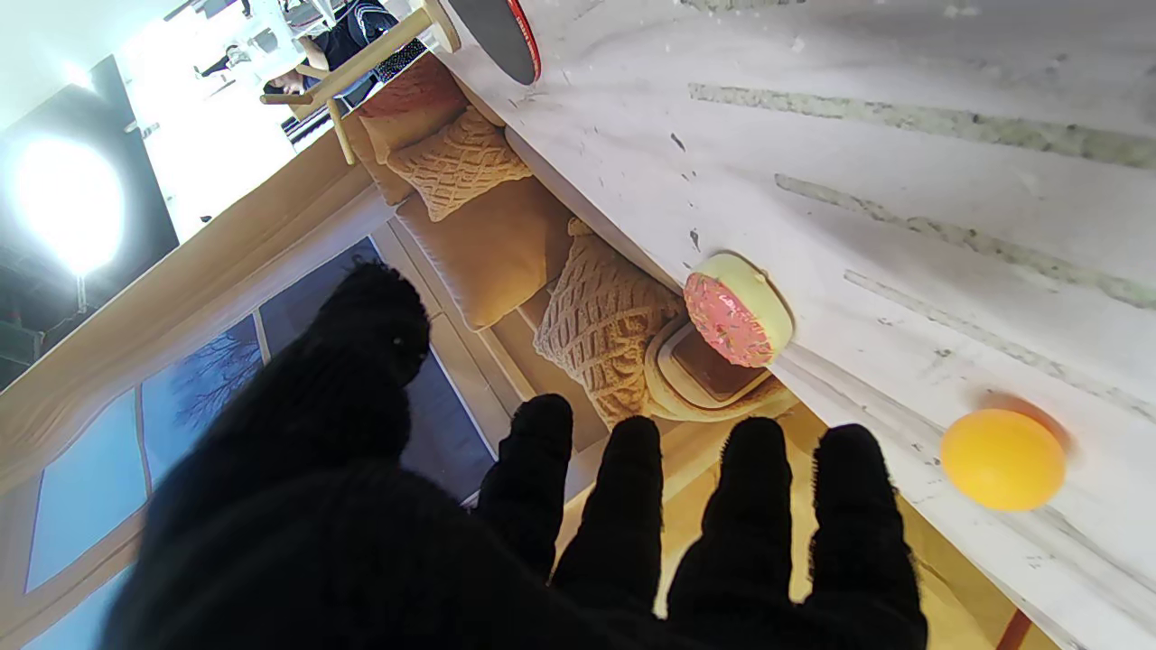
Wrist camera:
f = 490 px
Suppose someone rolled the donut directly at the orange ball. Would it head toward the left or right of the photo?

right

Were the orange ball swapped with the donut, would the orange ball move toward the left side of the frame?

yes

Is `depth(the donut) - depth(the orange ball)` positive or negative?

positive

